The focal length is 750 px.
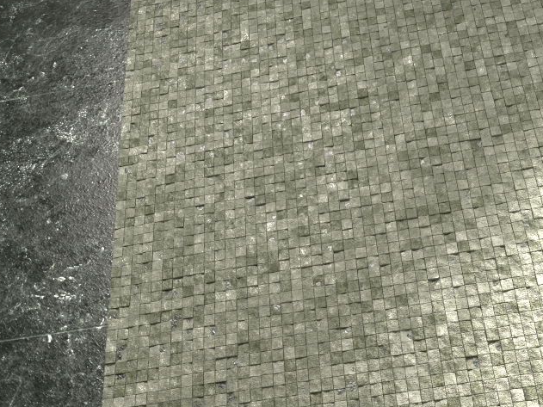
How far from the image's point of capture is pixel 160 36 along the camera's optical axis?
173 cm

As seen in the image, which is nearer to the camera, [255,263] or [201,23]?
[255,263]

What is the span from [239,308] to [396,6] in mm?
727

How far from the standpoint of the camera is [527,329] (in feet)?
4.02

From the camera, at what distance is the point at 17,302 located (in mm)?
1522

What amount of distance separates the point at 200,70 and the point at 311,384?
734mm

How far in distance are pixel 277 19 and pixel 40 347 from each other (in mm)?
825

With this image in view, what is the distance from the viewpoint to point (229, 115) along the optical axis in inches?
62.4

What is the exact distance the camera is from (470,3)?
1.55 m

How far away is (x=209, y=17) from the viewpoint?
5.65 ft

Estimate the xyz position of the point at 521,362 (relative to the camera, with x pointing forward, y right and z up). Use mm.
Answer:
(1207, 406, -260)

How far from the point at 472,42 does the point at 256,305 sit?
688 millimetres

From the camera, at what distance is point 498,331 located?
1239 mm

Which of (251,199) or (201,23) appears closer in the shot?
(251,199)

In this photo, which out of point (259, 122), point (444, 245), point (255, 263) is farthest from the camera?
point (259, 122)

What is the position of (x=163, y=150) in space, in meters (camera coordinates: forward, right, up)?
(1.59, -0.22, 0.11)

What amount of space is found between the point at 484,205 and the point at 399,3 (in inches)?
20.4

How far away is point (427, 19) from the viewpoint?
1560 mm

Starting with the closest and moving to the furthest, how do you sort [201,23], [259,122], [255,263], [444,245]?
[444,245] → [255,263] → [259,122] → [201,23]

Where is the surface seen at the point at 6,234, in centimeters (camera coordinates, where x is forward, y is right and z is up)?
(160, -53, -6)

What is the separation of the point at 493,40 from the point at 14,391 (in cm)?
113

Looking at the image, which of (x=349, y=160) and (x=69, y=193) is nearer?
(x=349, y=160)

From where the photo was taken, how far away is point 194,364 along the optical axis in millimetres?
1362
